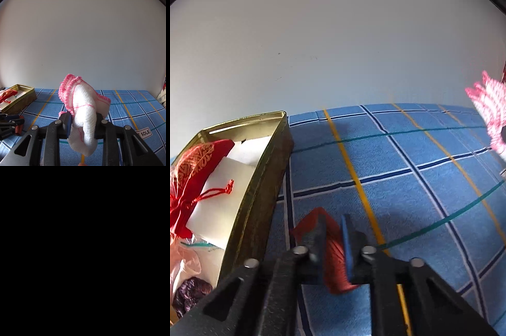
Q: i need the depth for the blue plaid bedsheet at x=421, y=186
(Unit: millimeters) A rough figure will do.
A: Roughly 161 mm.
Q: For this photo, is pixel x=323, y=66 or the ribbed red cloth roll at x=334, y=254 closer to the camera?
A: The ribbed red cloth roll at x=334, y=254.
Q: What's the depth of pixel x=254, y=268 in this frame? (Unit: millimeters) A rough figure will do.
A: Roughly 57 mm.
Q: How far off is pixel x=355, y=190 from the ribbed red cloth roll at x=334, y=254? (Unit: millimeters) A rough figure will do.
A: Roughly 74 mm.
